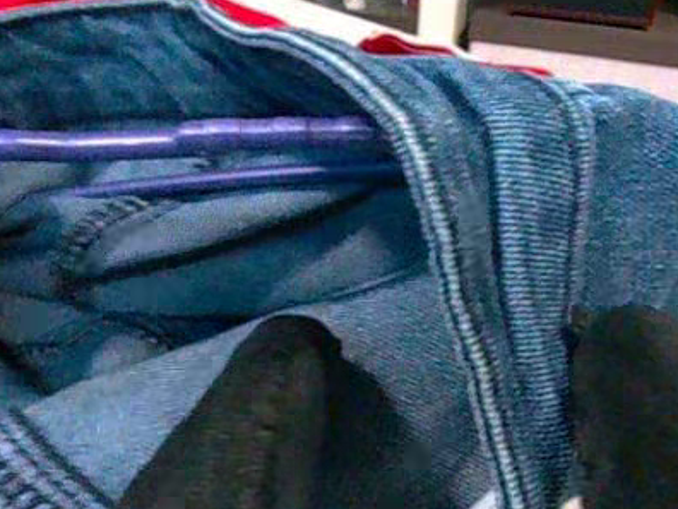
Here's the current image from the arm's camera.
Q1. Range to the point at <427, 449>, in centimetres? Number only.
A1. 11.0

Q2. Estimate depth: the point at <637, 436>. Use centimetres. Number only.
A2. 7.2

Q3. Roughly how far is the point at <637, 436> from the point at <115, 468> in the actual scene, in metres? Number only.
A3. 0.073

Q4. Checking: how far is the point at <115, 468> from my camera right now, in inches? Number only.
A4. 4.0

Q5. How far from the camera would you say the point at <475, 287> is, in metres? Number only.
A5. 0.084

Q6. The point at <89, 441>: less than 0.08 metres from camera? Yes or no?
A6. No

